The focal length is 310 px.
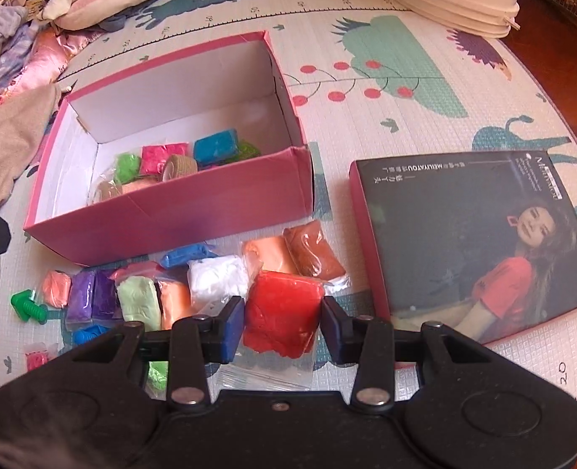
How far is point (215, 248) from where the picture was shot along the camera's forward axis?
31.9cm

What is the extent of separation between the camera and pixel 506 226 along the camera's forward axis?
26.8cm

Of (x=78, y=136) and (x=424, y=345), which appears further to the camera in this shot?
(x=78, y=136)

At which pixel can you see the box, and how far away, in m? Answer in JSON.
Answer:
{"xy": [178, 221], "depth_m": 0.277}

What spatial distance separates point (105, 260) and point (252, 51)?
30.3 centimetres

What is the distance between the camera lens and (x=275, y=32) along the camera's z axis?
0.493 metres

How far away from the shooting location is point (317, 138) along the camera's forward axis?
0.371 m

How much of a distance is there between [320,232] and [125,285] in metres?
0.194

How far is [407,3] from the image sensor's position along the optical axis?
1.680 feet

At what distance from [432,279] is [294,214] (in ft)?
0.487

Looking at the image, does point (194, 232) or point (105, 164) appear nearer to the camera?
point (194, 232)

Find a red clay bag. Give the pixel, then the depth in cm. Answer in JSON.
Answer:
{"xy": [281, 318], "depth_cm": 14.2}

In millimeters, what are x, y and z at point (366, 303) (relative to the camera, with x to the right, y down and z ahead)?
(73, 65, 284)

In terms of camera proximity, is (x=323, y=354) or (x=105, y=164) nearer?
(x=323, y=354)

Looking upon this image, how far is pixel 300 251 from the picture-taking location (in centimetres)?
28.8

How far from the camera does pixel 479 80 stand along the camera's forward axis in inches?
16.22

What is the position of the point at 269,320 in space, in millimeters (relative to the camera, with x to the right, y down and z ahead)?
(-9, 40, 142)

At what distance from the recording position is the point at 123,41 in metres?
0.561

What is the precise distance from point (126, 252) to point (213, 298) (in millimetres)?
130
